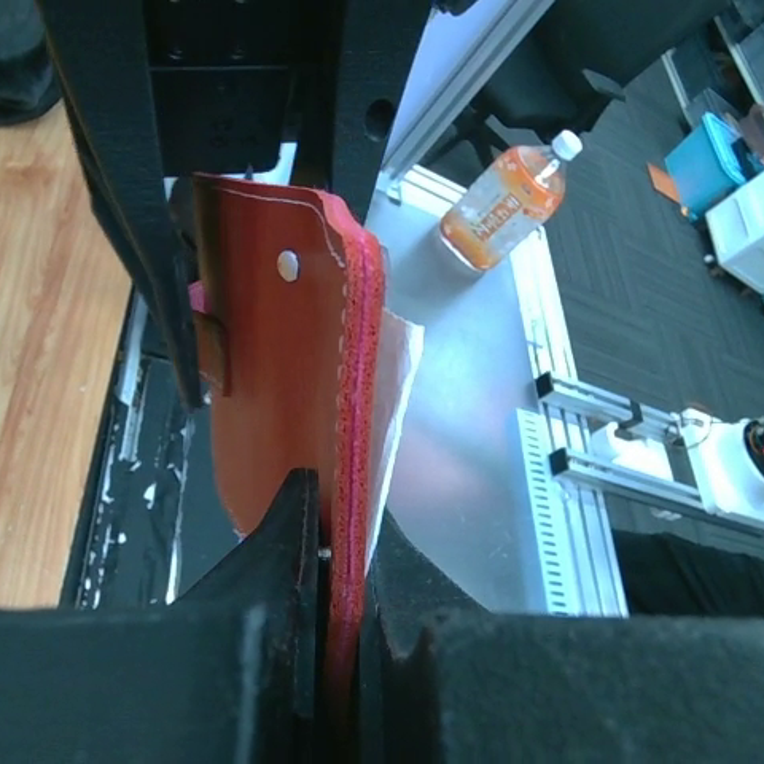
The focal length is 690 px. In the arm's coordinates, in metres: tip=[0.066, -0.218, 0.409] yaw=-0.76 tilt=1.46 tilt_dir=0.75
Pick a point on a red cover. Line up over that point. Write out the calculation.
Red cover: pixel (285, 330)
Spot straight below the gripper: (47, 705)
Offset right in the image ≈ -0.021 m (measured parallel to the ground, though from here the point appears right of the landing spot)
Offset up in the image ≈ 0.022 m
Image right, in the arm's axes = (cos(yaw), sin(yaw)) = (cos(-0.76), sin(-0.76)) = (0.725, -0.689)
Image up, in the arm's axes = (-sin(yaw), cos(yaw)) = (0.689, 0.725)
Move = offset right · image right + offset up · image up = -0.021 · (0.725, -0.689) + 0.022 · (0.689, 0.725) = (0.000, 0.030) m
Goal = tip + move = (0.066, -0.218) + (0.000, 0.030) = (0.066, -0.188) m
Distance to move = √(0.000² + 0.030²) = 0.030 m
Lined up before the move (within 0.02 m)? 0.030 ≥ 0.02, so no
